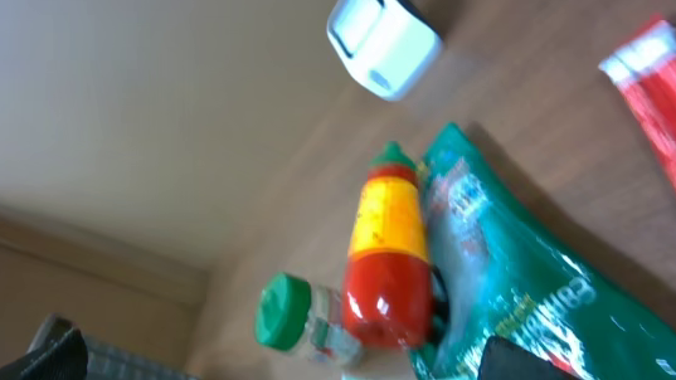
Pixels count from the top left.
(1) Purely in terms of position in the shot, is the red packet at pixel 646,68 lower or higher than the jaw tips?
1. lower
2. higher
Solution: 2
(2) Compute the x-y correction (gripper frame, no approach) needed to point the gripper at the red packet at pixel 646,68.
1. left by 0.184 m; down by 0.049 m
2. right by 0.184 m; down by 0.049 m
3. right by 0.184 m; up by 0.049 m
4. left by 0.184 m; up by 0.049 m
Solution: 3
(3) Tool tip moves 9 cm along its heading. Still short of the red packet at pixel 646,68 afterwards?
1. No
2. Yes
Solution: 2
